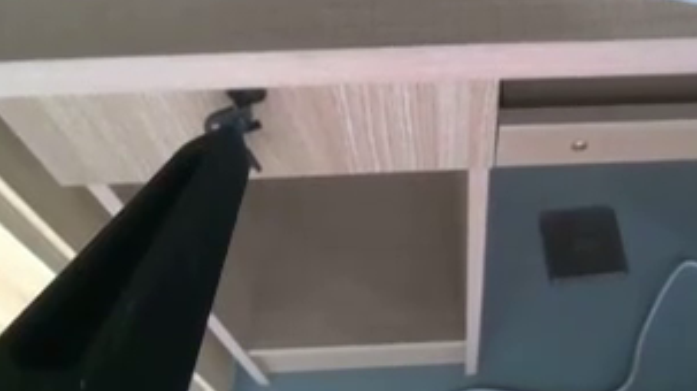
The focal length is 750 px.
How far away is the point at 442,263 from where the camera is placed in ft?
3.113

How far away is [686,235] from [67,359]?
1076 mm

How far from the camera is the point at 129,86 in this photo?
41.0 cm

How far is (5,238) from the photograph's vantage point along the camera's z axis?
0.565 metres

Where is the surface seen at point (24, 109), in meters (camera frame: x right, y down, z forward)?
(-0.173, -0.047, 0.447)

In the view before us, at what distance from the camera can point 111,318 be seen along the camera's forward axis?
9.3 cm

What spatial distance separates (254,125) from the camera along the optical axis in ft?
1.417

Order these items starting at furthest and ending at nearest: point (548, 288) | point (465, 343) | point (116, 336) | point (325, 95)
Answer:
point (548, 288), point (465, 343), point (325, 95), point (116, 336)

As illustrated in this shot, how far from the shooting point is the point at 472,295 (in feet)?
2.454

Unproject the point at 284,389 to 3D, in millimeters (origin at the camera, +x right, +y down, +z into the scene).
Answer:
(-76, 250, 1013)

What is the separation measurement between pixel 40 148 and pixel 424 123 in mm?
230

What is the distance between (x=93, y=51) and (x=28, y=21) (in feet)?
0.137

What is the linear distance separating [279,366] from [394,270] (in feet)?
0.636

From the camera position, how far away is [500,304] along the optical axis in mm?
1024

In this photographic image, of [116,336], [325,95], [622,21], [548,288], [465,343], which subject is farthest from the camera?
[548,288]

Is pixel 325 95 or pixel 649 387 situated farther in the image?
pixel 649 387

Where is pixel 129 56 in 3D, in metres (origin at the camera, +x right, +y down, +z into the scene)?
(-0.104, -0.068, 0.394)

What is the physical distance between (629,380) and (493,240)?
26.4 cm

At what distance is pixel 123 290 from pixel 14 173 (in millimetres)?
463

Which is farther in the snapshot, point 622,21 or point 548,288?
point 548,288

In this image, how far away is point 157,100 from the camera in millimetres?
429

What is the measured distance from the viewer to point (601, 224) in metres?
1.058

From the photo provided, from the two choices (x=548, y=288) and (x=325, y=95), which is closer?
(x=325, y=95)
